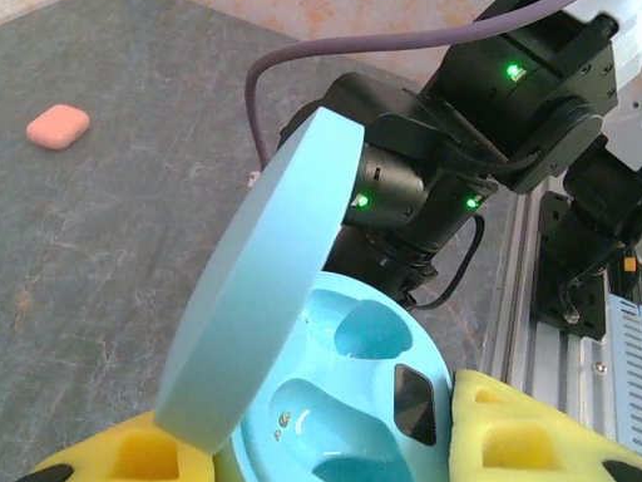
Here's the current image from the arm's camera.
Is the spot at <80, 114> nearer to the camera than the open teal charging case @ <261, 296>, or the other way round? open teal charging case @ <261, 296>
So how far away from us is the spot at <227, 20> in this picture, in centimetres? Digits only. 76.4
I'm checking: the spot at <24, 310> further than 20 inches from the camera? No.
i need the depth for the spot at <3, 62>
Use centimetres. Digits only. 59.8
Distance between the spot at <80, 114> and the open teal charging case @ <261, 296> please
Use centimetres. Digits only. 54.8
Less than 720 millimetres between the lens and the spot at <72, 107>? Yes.
